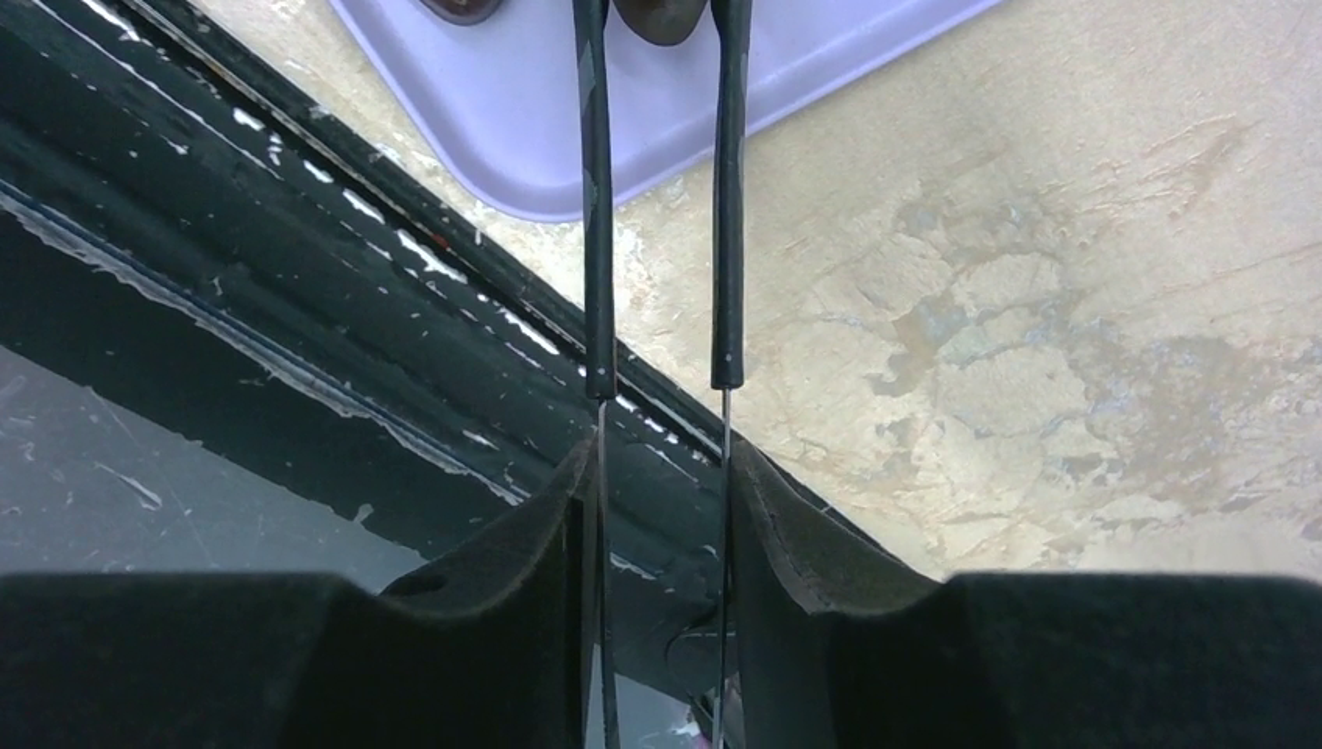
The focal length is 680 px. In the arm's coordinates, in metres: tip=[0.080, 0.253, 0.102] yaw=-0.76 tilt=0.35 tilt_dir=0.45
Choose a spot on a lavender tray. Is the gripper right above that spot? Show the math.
Lavender tray: pixel (484, 78)
Going straight down, the gripper lands at: (632, 274)
Error right in the image ≈ -0.040 m
Error up in the image ≈ 0.064 m
Image right, in the arm's axes = (cos(yaw), sin(yaw)) = (cos(-0.76), sin(-0.76)) = (0.725, -0.689)
Image up, in the arm's axes = (-sin(yaw), cos(yaw)) = (0.689, 0.725)
Move = error right × image right + error up × image up = -0.040 × (0.725, -0.689) + 0.064 × (0.689, 0.725) = (0.015, 0.074) m
Goal = tip + move = (0.080, 0.253) + (0.015, 0.074) = (0.095, 0.327) m
Distance to move = √(0.015² + 0.074²) = 0.076 m
Lined up (within 0.02 m)? 0.076 ≥ 0.02, so no
